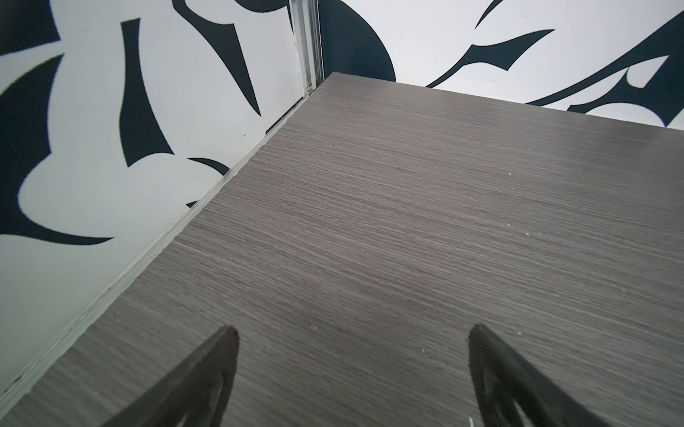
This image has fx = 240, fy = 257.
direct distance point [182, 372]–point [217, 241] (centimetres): 15.5
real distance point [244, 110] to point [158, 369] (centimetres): 29.6
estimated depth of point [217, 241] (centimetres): 20.7
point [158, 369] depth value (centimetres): 14.7
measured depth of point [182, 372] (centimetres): 6.8
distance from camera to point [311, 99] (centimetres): 35.9
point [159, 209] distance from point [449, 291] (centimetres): 30.0
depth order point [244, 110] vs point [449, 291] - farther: point [244, 110]
